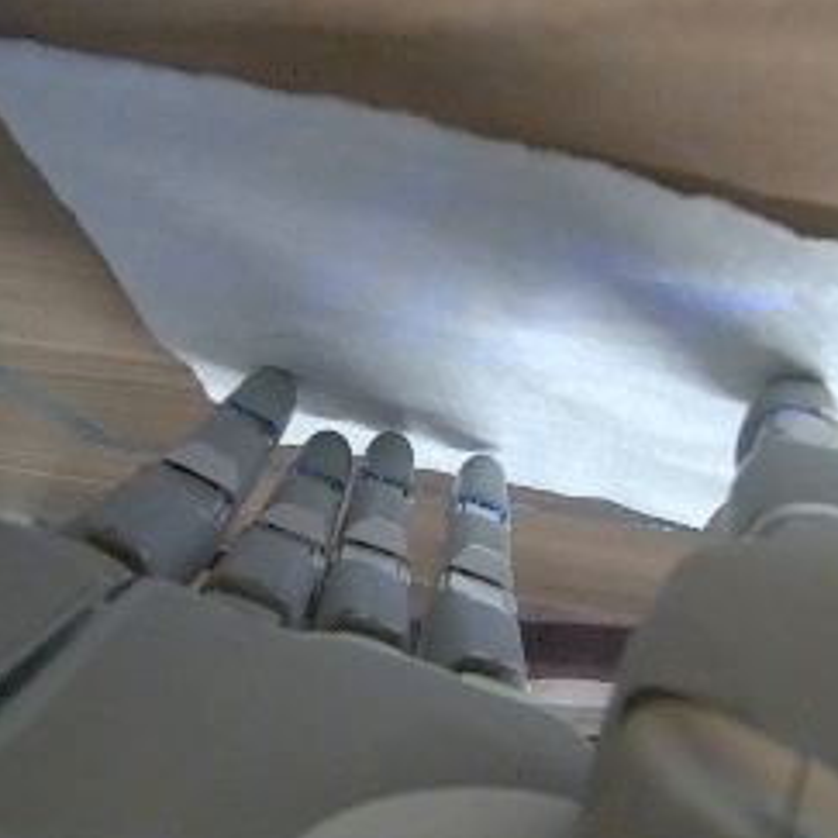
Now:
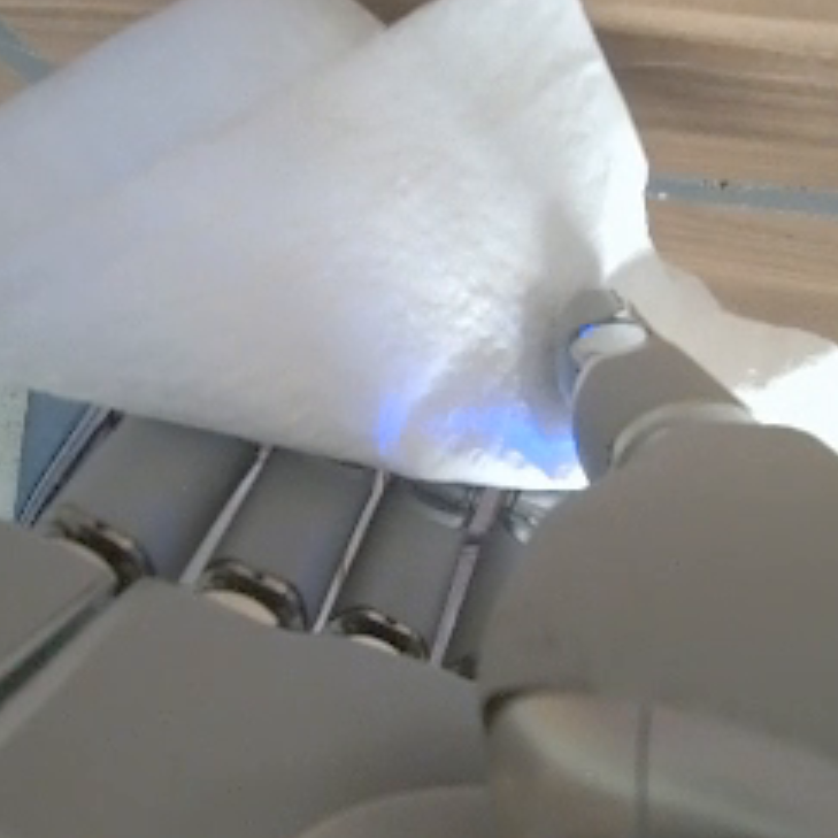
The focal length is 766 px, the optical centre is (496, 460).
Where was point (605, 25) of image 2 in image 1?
hidden
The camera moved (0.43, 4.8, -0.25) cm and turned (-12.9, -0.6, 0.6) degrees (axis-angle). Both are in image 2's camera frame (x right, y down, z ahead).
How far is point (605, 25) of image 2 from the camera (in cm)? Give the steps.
Match in image 1: hidden, so can't triangulate
Depth by eye ≈ 18.6 cm
